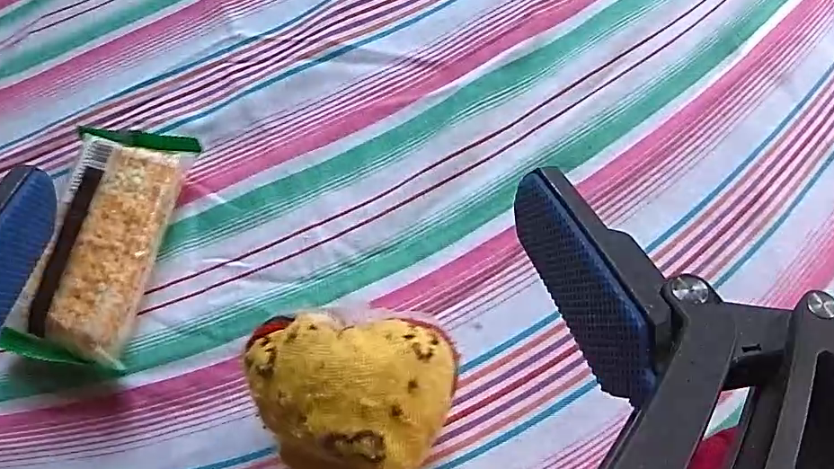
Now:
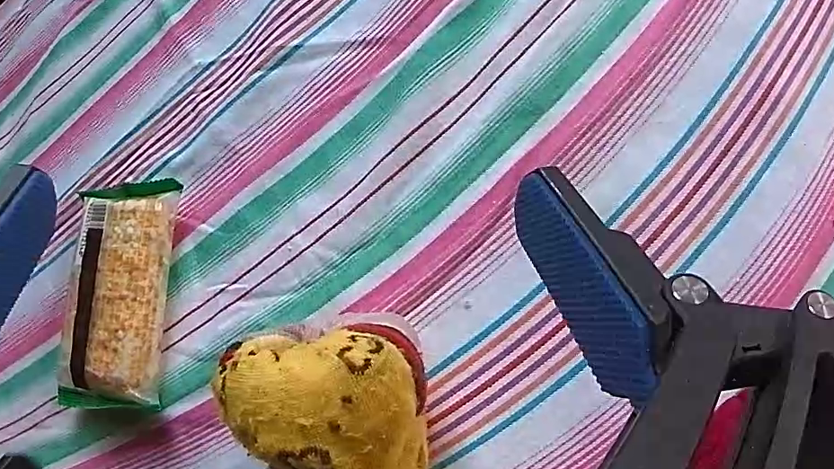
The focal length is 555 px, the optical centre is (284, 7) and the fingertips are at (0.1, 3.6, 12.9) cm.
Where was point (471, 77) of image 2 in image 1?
[514, 120]
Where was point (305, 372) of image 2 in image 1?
[374, 352]
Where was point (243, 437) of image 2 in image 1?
[284, 414]
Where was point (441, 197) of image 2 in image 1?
[470, 220]
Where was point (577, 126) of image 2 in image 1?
[602, 185]
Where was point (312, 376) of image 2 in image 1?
[381, 356]
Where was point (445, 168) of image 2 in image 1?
[478, 195]
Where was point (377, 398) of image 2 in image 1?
[435, 388]
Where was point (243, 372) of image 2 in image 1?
[304, 345]
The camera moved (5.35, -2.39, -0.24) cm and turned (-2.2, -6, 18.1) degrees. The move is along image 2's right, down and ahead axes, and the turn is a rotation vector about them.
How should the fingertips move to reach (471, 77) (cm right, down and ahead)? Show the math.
Same point in image 1: (514, 120)
Lens distortion: too large to triangulate
Depth by eye: about 20.4 cm
Right of the camera: about 7.2 cm
Down from the camera: about 2.7 cm
Offset = (right, down, depth) - fingertips = (7.2, 2.7, 20.4) - (0.1, 3.6, 12.9) = (7.1, -0.9, 7.5) cm
Would closing now pinch that exact spot? no
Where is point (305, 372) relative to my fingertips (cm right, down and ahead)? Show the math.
Same point in image 1: (374, 352)
Lens distortion: too large to triangulate
Depth by eye: about 11.7 cm
Right of the camera: about 0.5 cm
Down from the camera: about 9.1 cm
Offset = (right, down, depth) - fingertips = (0.5, 9.1, 11.7) - (0.1, 3.6, 12.9) = (0.4, 5.5, -1.2) cm
Would closing now pinch that exact spot? no
